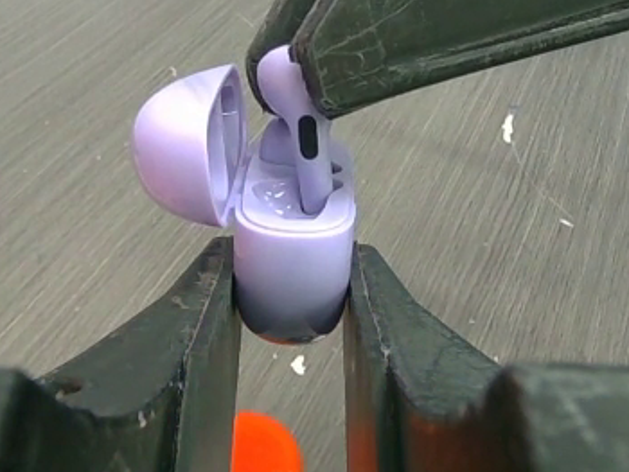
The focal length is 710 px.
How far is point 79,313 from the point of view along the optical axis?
0.37 m

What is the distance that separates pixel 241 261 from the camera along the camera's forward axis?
0.12 m

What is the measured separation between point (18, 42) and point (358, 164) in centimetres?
30.3

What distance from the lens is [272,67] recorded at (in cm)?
11.1

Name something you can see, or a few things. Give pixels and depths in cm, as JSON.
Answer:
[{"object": "lilac charging case", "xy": [293, 266], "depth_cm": 11.1}, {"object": "earbud", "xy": [304, 158], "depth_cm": 11.4}]

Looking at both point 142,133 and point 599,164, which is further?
point 599,164

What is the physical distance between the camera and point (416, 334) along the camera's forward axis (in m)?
0.10

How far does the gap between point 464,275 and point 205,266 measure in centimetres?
28.3

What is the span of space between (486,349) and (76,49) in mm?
386

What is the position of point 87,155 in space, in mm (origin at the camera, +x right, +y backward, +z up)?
(-148, -452, 53)

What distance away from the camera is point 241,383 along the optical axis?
340mm

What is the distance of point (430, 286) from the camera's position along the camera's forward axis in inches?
15.09

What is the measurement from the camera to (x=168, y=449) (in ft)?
0.22

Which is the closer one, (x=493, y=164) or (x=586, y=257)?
(x=586, y=257)

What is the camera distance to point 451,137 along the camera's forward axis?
472mm

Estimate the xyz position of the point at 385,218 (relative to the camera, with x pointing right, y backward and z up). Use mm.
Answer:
(42, -418, 11)

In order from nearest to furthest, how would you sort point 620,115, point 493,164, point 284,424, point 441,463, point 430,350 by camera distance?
point 441,463
point 430,350
point 284,424
point 493,164
point 620,115

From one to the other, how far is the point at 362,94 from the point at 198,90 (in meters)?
0.03
